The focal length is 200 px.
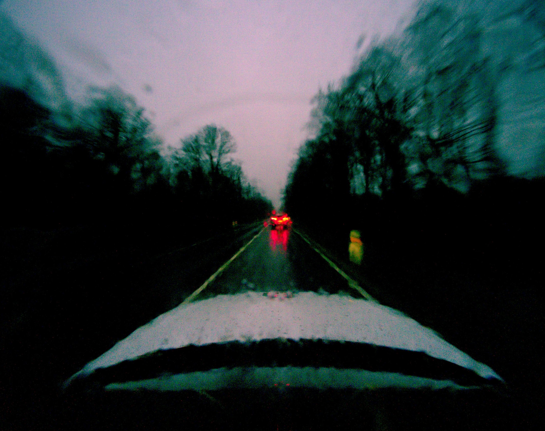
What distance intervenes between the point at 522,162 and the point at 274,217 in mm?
18009

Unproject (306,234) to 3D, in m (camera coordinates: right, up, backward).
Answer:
(2.43, -1.59, -16.46)

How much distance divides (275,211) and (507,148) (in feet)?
56.6

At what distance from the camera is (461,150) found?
10733mm

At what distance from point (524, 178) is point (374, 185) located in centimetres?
1700

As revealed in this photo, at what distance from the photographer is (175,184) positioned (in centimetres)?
2728

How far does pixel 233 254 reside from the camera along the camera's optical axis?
315 inches

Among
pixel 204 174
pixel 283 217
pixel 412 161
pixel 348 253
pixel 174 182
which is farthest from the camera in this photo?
pixel 204 174

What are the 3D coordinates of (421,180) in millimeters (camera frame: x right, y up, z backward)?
(11051, 2505, -15492)

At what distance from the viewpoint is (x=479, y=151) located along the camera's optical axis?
429 inches

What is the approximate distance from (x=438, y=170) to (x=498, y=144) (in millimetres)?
3174

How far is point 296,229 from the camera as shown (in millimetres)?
20702

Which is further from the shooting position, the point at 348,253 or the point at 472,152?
the point at 472,152

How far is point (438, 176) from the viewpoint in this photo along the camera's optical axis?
41.5 feet

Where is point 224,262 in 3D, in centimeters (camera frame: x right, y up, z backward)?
(-168, -154, -654)

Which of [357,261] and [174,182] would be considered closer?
[357,261]

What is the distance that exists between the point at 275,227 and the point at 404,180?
12.7 meters

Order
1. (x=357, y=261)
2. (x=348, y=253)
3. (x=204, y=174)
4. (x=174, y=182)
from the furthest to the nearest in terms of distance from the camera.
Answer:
(x=204, y=174) → (x=174, y=182) → (x=348, y=253) → (x=357, y=261)

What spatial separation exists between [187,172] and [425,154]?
1187 inches

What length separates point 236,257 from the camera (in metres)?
7.77

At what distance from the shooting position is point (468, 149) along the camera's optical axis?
10.6 metres

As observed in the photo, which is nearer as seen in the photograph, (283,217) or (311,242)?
(311,242)

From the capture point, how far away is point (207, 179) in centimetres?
3216
